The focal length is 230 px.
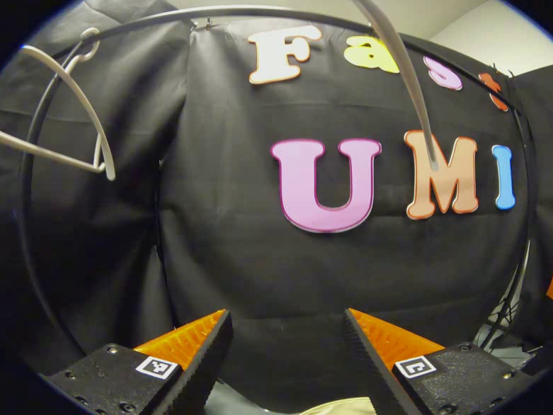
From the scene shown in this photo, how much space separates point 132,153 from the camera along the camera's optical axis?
1.459 ft

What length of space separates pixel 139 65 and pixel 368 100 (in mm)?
678

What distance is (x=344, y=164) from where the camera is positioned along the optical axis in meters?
0.581

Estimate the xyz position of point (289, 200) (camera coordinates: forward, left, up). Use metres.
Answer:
(0.586, -0.033, 0.020)

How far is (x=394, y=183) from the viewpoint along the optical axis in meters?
0.563

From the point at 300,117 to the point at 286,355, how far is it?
2.758ft

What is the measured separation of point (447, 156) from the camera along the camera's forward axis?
0.538m

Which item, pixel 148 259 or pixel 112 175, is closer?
pixel 112 175

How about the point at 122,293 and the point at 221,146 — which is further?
the point at 221,146

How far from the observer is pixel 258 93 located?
614 millimetres

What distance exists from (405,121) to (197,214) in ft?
2.210

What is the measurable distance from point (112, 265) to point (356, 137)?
72.4 centimetres

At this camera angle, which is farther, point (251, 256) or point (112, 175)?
point (251, 256)

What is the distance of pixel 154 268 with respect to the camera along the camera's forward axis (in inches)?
21.76

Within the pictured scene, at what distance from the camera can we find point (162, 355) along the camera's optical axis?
0.254 ft

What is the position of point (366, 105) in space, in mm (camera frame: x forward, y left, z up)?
(570, -263, 348)

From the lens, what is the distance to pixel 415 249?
563 mm

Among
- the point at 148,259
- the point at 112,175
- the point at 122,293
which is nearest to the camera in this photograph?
the point at 112,175

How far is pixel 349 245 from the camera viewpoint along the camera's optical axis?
576 millimetres

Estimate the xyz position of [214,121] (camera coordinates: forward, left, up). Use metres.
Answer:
(0.603, 0.185, 0.286)

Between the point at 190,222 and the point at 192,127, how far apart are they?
309mm

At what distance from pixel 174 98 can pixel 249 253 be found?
0.558 m

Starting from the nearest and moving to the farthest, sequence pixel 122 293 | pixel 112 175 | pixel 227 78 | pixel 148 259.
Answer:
pixel 112 175 < pixel 122 293 < pixel 148 259 < pixel 227 78
